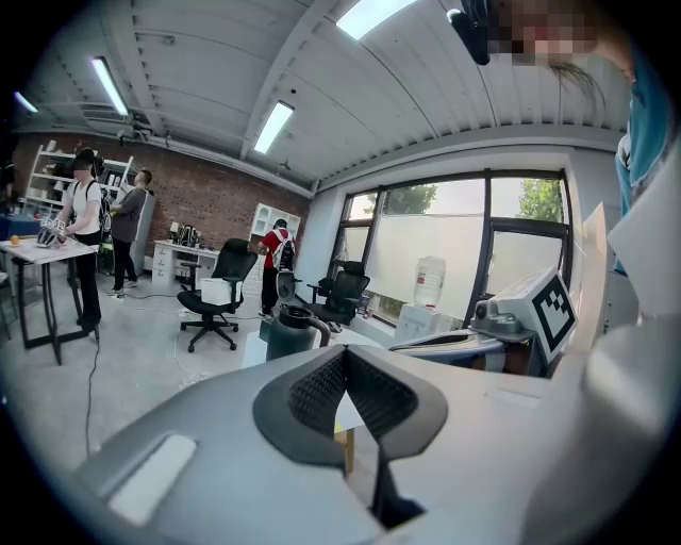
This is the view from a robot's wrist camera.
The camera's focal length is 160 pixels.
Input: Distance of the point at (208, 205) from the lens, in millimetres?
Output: About 2505 millimetres.
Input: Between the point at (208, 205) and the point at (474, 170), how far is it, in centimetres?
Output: 441.6 centimetres or so.
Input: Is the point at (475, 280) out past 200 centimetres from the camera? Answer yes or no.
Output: no
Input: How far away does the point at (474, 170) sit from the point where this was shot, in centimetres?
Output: Depth: 148.0 centimetres.
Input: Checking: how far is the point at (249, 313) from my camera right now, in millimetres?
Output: About 2162 millimetres from the camera.
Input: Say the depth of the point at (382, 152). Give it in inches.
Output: Around 83.0 inches.
